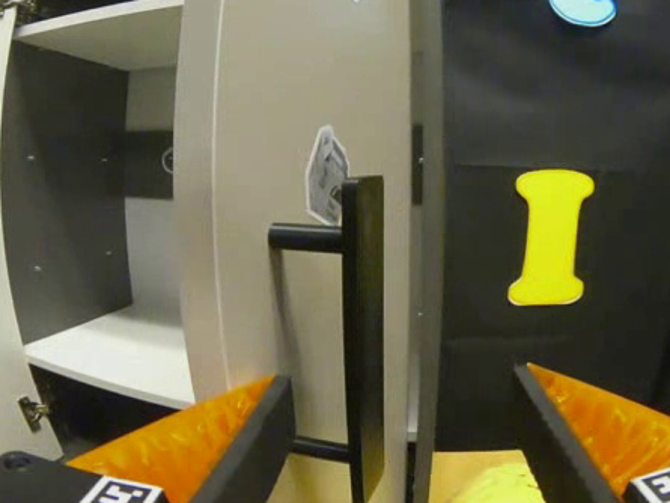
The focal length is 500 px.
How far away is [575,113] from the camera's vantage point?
0.846 metres

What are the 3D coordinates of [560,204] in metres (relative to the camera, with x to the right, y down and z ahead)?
(0.455, -0.096, 0.894)

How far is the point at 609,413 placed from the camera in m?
0.107

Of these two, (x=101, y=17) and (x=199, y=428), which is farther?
(x=101, y=17)

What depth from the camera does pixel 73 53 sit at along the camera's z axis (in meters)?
0.538

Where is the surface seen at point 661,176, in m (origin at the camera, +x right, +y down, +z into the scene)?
(0.678, -0.146, 0.827)

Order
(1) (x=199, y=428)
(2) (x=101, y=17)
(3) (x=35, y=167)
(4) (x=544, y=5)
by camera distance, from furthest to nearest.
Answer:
(4) (x=544, y=5) → (3) (x=35, y=167) → (2) (x=101, y=17) → (1) (x=199, y=428)

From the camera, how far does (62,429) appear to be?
59.7 cm

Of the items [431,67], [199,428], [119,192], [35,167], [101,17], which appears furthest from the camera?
[119,192]

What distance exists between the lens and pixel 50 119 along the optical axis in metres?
0.541

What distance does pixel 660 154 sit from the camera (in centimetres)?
81.8

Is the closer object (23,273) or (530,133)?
(23,273)

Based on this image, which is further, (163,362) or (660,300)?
(660,300)

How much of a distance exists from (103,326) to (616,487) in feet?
2.331

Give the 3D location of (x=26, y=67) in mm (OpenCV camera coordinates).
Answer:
(-398, -234, 474)

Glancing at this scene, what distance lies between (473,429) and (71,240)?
946 mm

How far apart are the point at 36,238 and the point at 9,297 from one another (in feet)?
0.324

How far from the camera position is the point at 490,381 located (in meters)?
1.010

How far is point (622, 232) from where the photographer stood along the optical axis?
0.874m

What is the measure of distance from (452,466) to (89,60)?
99.0 cm

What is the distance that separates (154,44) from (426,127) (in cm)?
39.0

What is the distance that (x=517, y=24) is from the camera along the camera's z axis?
83.1cm

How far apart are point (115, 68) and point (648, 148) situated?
1.017 m
